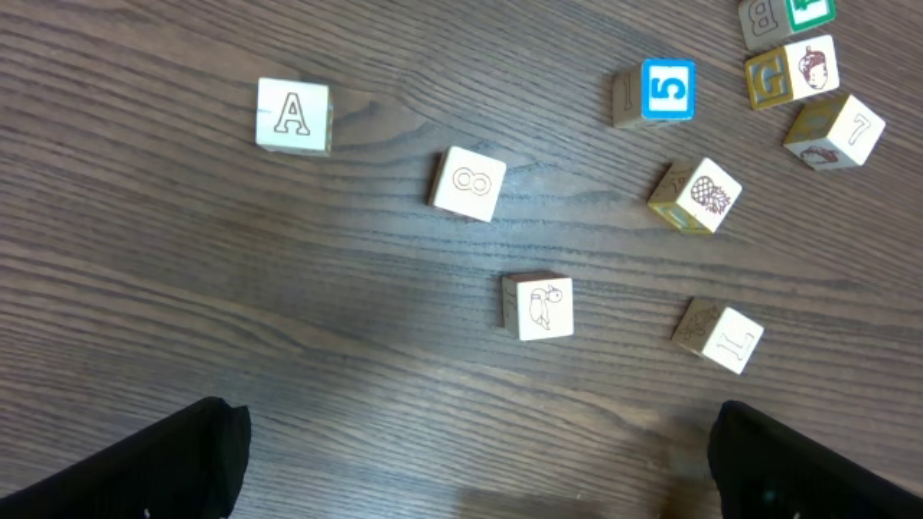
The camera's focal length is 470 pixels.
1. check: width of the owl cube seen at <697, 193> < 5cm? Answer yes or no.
Yes.
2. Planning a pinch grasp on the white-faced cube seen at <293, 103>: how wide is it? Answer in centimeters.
~3.2cm.
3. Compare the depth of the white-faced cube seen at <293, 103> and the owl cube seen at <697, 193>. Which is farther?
The owl cube.
